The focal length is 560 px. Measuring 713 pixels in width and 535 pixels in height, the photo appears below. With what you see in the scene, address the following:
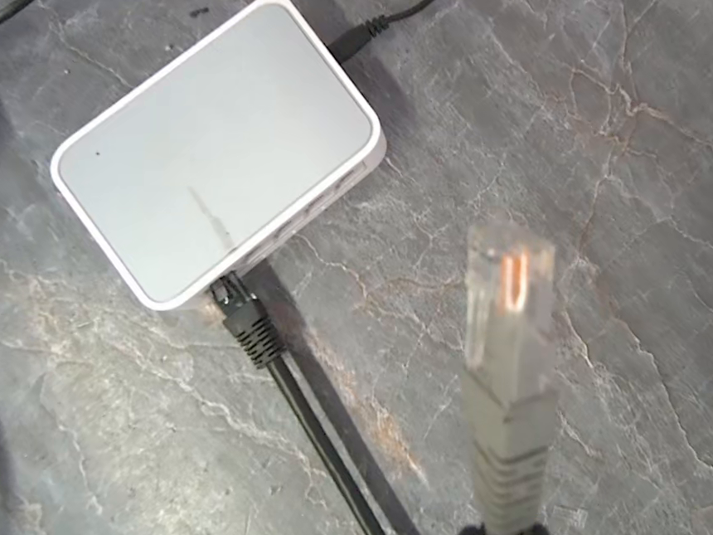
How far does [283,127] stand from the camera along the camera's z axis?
219mm

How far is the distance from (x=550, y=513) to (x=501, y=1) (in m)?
0.201

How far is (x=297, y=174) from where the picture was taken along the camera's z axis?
21.7cm

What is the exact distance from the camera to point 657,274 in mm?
212

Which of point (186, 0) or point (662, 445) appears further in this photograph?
point (186, 0)

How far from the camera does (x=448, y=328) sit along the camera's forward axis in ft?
0.740

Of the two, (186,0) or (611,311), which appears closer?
(611,311)

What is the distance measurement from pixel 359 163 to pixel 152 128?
7.5cm

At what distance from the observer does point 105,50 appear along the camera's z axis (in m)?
0.256

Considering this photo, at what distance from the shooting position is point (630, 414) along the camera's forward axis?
0.211 metres

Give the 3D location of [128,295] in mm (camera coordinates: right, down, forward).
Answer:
(-84, 9, 248)

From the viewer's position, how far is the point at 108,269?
25.0 cm

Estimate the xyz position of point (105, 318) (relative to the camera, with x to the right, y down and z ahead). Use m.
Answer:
(-0.092, 0.018, 0.249)

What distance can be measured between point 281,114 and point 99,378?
0.118m

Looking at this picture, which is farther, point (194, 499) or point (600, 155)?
point (194, 499)

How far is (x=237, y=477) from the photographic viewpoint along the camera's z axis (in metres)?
0.236

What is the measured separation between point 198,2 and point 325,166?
0.094m

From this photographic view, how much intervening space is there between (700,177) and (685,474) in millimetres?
116

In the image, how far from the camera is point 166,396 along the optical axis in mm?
243

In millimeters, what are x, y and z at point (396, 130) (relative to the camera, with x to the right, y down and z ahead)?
(18, -54, 234)

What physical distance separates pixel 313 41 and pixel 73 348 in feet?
0.472
